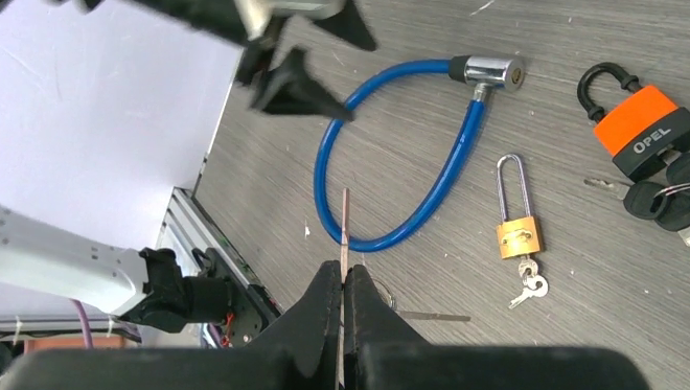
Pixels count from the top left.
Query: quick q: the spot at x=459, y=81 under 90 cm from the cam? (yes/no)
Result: Yes
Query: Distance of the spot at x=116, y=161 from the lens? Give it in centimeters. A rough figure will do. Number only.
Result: 78
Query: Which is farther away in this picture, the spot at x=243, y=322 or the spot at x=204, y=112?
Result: spot at x=204, y=112
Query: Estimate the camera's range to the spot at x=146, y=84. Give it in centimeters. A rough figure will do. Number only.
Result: 76
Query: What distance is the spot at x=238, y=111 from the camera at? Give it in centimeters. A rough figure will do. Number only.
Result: 71
